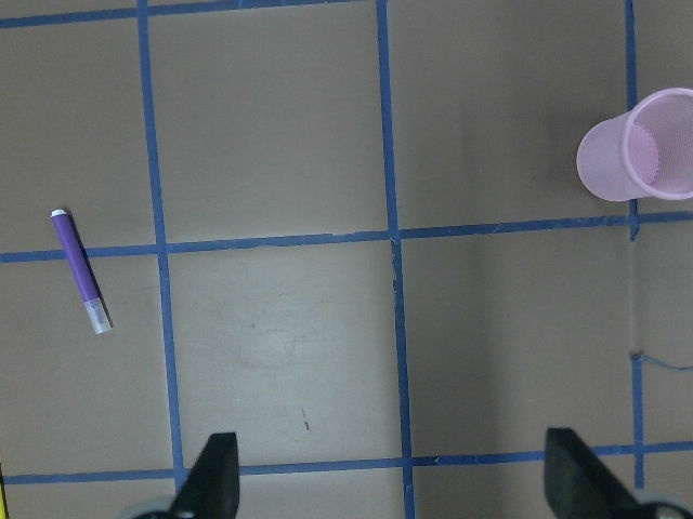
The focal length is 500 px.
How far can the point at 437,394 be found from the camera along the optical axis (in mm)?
523

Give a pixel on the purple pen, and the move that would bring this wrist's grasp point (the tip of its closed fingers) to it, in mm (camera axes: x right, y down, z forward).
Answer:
(81, 271), offset (-287, -47, 355)

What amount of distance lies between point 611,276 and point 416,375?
22.3 centimetres

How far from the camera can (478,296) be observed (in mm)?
516

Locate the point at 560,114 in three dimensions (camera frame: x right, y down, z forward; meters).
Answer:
(0.211, -0.148, 0.502)

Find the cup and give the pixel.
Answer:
[639, 161]

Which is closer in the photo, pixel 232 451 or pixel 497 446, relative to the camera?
pixel 232 451

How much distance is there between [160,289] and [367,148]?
0.848ft

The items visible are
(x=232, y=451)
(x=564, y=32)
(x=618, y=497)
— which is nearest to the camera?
(x=618, y=497)

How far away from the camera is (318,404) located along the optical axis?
0.53 metres

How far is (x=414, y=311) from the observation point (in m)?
0.52

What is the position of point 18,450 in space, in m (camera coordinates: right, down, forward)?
(-0.355, 0.203, 0.536)

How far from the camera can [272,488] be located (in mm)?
533

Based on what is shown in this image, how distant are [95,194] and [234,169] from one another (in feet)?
0.48

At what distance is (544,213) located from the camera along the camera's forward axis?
50.8cm

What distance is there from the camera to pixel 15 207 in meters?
0.52

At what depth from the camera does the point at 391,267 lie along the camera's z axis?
51.6 centimetres

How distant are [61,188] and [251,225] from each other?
0.20 metres

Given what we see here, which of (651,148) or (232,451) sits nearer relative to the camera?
(232,451)
